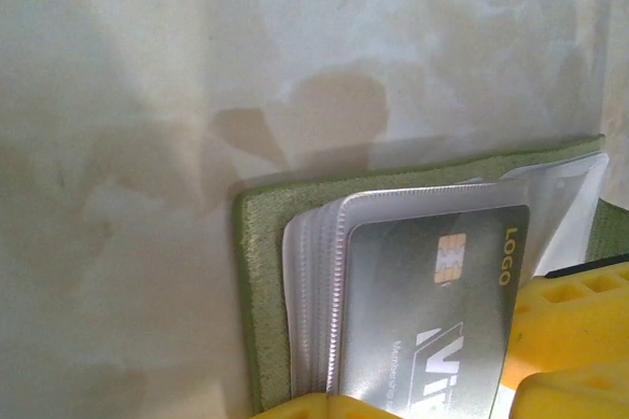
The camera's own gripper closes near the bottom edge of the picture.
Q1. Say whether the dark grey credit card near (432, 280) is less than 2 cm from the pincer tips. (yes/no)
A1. no

